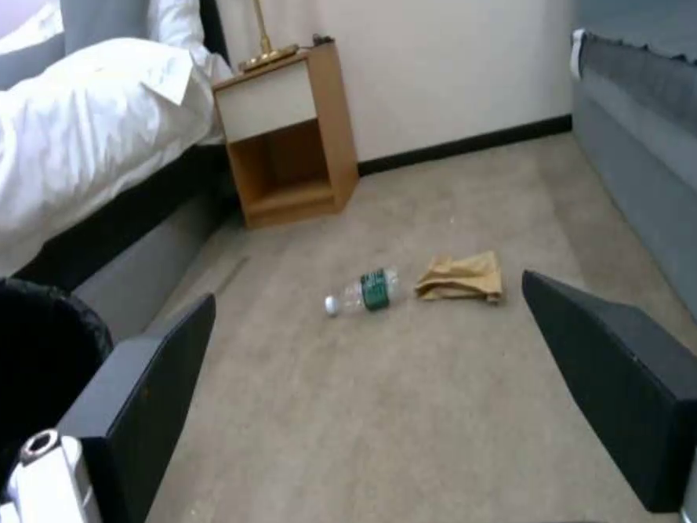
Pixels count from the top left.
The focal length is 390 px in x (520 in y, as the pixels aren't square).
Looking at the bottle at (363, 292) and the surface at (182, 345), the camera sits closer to the surface at (182, 345).
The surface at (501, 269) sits 34.7 inches from the camera.
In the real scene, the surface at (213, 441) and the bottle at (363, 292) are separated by 15.1 inches, point to point.
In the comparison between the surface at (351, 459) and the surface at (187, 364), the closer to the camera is the surface at (187, 364).
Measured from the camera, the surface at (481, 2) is 53.3 inches away.
